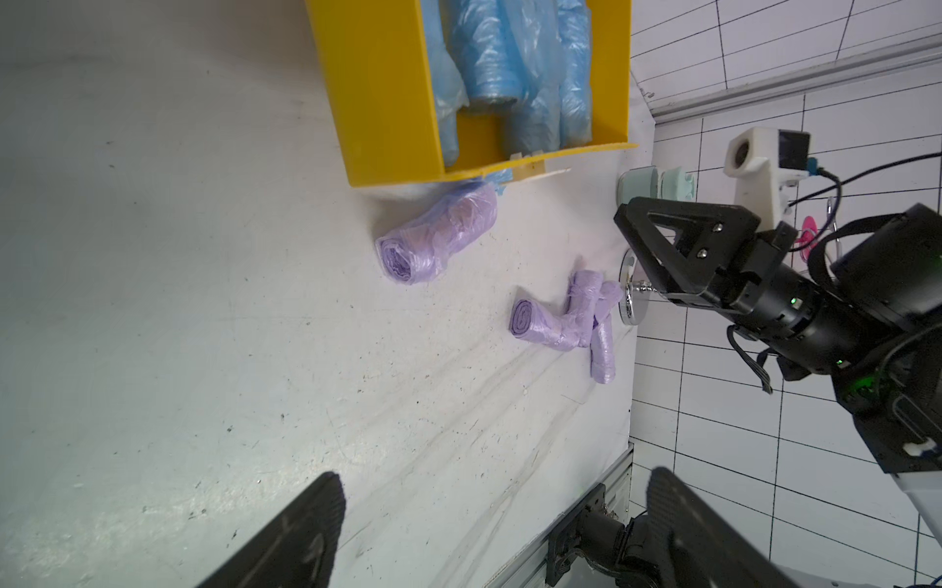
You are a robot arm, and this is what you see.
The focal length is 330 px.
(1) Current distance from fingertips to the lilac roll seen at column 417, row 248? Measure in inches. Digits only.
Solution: 5.8
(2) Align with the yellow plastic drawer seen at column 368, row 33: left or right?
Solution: left
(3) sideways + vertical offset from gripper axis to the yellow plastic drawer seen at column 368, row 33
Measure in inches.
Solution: left: 1.4 / up: 4.3
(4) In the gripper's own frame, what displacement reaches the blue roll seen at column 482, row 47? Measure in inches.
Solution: left: 0.1 / up: 4.5 / forward: 4.6
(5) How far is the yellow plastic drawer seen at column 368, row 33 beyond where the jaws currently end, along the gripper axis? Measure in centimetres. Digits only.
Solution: 6.3
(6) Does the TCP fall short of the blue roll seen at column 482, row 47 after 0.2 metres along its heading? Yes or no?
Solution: No
